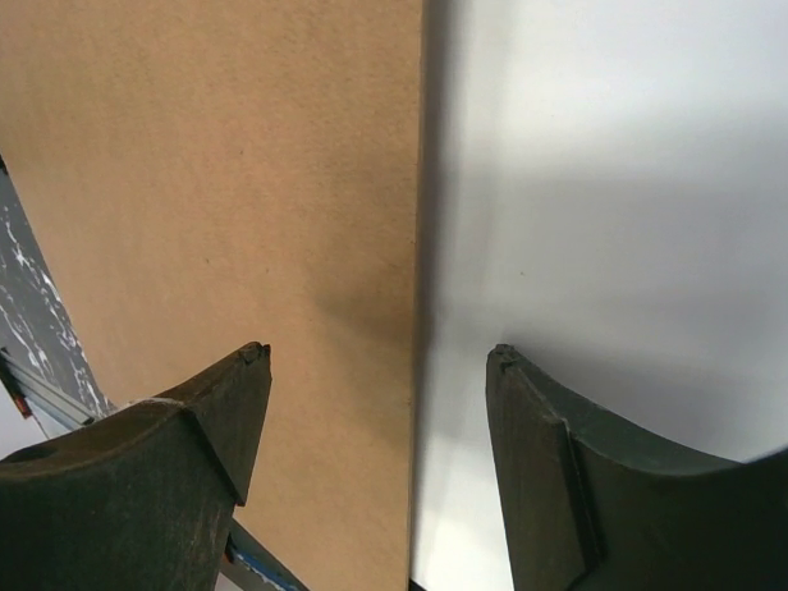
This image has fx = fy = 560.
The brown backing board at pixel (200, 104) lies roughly 4 in from the fingertips.
